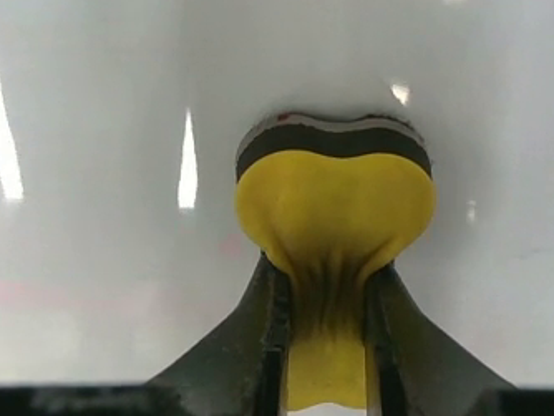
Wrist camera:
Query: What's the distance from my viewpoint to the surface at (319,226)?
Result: 12.1 cm.
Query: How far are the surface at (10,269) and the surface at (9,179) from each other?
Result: 2.4 cm.
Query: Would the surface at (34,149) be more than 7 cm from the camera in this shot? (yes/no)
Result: Yes.
